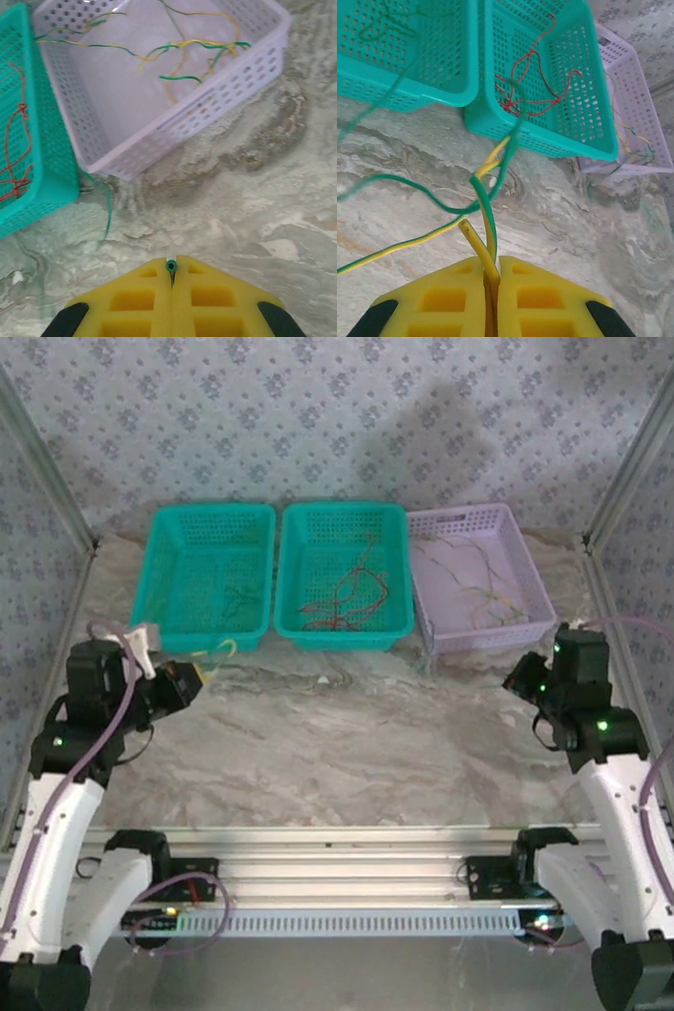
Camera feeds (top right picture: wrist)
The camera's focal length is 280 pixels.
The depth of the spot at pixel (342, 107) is 29.3 centimetres.
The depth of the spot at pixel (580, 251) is 48.4 centimetres.
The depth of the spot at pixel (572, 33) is 55.3 centimetres.
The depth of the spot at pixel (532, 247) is 41.6 centimetres.
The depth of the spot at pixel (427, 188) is 33.1 centimetres.
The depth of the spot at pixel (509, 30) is 53.4 centimetres.
